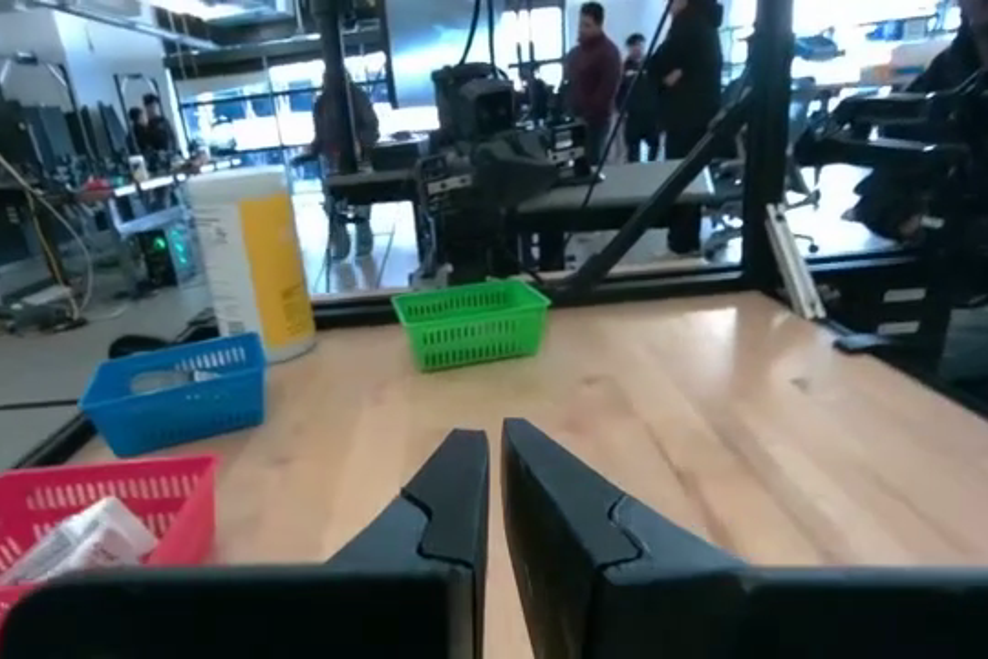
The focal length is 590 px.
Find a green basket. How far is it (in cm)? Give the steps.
Pixel: (474, 323)
Opposite edges: (409, 334), (545, 314)
Size in pixels = √((545 - 409)² + (334 - 314)²) = 137 px
Physical size ≈ 13.9 cm
Depth = focal length · physical size / size in pixels = 590 · 13.9 / 137 = 59.9 cm
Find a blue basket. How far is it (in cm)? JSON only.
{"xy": [145, 421], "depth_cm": 49.5}
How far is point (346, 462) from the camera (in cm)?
46.3
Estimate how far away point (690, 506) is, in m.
0.371
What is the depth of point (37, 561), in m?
0.330
